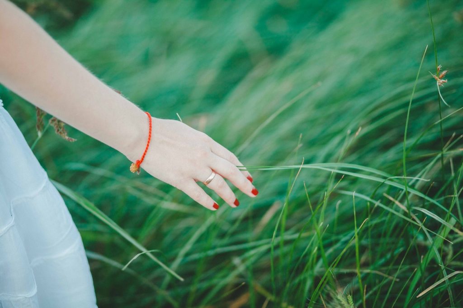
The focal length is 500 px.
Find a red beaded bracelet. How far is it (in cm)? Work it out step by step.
Location: (139, 161)
Endpoints: (136, 173), (150, 114)
Span in the image = sqrt((150 - 136)^2 + (173 - 114)^2) = 61 px
True span ≈ 7.2 cm
Depth = focal length * true span / span in the image = 500 * 7.2 / 61 = 59.0 cm
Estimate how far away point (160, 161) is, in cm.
58.9
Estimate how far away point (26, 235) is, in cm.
59.5
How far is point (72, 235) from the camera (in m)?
0.606
